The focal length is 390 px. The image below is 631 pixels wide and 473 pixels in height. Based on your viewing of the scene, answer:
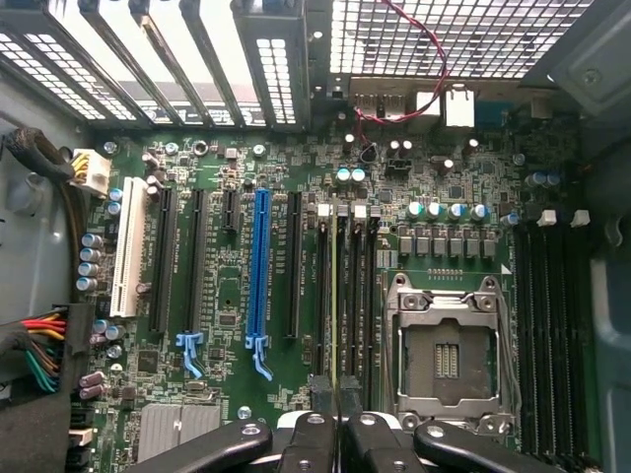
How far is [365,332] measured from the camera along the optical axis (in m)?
0.237

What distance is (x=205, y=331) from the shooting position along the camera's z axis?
24.1cm

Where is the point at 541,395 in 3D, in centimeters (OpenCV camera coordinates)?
(13.5, 9.2, 22.9)

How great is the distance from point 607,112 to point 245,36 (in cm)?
19.0

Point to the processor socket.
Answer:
(446, 345)

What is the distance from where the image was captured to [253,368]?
0.237 meters

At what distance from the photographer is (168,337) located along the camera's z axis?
24.1 centimetres

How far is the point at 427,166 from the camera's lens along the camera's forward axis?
0.836 feet

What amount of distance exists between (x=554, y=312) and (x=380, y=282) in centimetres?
10.8

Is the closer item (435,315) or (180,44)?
(180,44)

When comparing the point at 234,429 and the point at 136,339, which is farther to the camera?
the point at 136,339

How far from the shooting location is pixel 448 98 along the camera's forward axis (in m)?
0.229

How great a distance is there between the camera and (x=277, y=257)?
0.247 metres

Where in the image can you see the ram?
(335, 297)

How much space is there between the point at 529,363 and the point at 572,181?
0.121 m

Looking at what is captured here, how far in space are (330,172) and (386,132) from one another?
0.152 feet

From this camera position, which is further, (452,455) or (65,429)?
(65,429)

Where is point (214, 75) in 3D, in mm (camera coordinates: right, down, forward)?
(-51, -84, 196)

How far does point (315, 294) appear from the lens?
24.3cm
